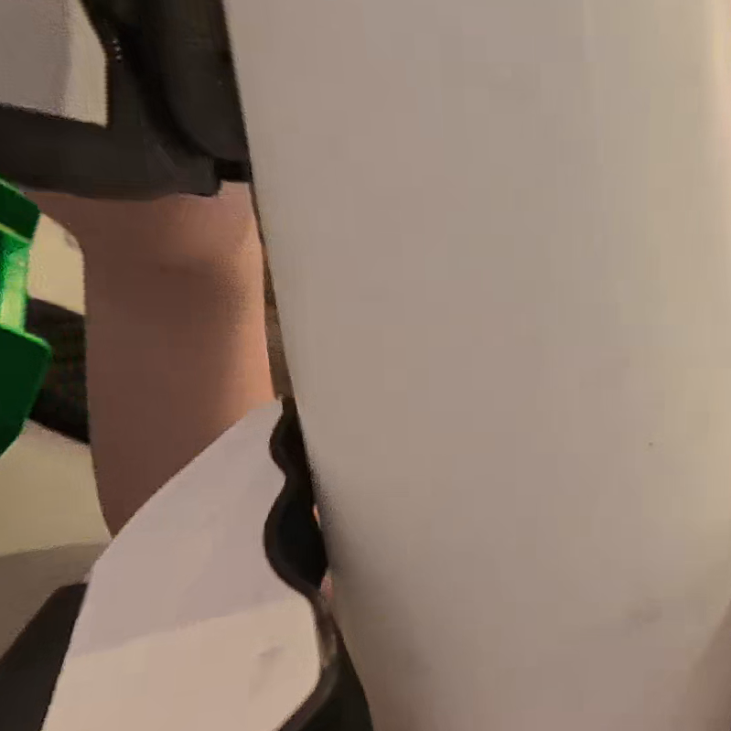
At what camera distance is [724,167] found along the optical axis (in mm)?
84

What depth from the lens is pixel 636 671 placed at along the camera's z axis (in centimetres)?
8.6

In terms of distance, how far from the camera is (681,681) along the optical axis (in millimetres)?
86

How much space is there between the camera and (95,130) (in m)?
0.165

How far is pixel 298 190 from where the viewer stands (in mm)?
97

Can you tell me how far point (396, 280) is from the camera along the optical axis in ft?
0.294

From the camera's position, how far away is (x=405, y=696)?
0.102 meters

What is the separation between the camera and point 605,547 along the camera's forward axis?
8.4cm
